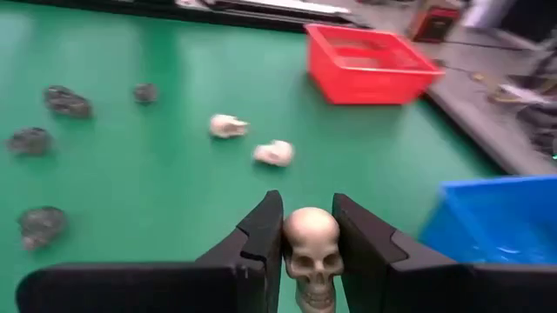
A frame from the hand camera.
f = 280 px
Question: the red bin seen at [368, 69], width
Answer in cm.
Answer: 16.2 cm.

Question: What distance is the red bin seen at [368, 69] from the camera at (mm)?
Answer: 318 mm.

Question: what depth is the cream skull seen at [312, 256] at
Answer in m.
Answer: 0.080 m.

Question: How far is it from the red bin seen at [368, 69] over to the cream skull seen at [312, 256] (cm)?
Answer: 28.5 cm.

